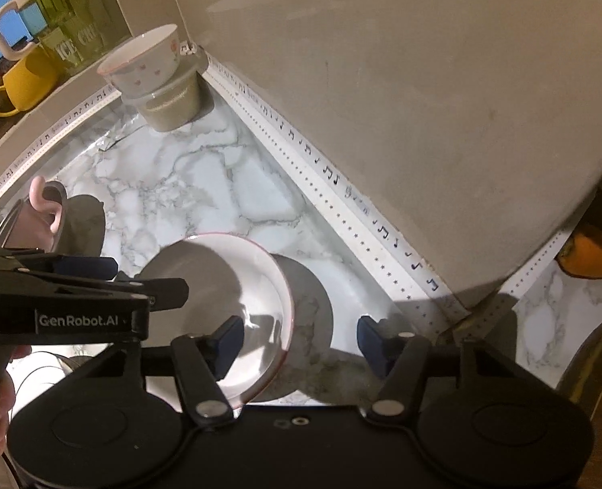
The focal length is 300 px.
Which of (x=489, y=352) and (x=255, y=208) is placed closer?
(x=489, y=352)

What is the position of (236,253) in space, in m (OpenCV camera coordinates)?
(-0.038, 0.005, 0.177)

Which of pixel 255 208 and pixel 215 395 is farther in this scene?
pixel 255 208

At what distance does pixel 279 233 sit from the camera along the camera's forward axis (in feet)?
0.832

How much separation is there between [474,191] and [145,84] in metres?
0.352

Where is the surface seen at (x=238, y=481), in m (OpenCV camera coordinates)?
(-0.010, 0.038, 0.037)

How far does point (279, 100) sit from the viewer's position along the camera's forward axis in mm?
207

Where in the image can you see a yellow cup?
(21, 84)

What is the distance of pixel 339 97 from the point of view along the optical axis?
0.135 m

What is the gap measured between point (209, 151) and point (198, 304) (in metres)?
0.202

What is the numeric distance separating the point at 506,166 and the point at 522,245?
28 millimetres

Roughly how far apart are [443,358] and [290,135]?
19.3 centimetres

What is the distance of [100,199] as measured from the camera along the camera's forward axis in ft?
1.031

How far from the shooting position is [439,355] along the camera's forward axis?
80 millimetres

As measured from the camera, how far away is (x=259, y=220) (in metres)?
0.263

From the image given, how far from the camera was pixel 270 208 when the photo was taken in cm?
26.8

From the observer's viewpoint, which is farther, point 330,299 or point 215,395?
point 330,299

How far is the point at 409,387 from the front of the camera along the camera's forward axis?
0.063 m
